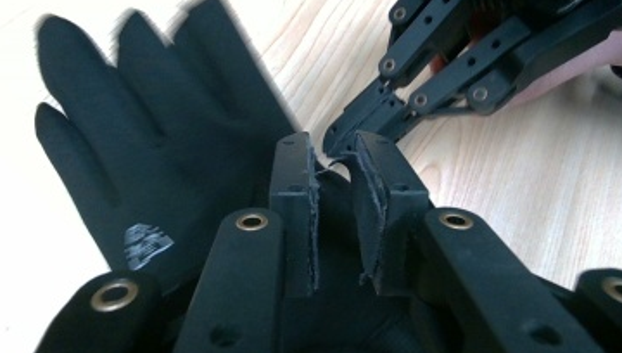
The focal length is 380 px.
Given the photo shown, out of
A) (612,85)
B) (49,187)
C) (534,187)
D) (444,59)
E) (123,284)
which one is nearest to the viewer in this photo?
(123,284)

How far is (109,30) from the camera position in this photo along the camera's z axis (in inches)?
7.96

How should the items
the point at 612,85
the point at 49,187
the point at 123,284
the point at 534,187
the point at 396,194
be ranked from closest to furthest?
1. the point at 123,284
2. the point at 396,194
3. the point at 49,187
4. the point at 534,187
5. the point at 612,85

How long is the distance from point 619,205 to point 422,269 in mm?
215

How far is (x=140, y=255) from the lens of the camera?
158mm

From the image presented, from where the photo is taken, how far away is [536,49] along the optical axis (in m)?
0.134

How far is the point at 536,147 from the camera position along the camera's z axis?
0.742ft

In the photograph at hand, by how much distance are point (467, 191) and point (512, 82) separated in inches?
3.01

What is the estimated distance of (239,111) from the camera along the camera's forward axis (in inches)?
7.69

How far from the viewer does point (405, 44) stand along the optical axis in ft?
0.533

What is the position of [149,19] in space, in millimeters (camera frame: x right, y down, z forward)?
(-92, -89, 210)

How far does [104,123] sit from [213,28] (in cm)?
8.2

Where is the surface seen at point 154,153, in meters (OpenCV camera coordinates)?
(-0.074, -0.011, 0.177)

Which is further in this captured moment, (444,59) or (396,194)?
(444,59)

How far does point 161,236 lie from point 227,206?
3.1 centimetres

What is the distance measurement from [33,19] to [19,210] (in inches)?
4.30

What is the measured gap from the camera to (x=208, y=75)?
204 mm

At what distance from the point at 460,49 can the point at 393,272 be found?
143 mm

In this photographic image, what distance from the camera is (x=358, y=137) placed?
118mm

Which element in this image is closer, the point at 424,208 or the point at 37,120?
the point at 424,208

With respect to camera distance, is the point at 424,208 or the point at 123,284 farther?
the point at 424,208

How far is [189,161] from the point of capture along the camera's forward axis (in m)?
0.180

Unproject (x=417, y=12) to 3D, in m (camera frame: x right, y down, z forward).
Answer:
(0.047, -0.072, 0.165)
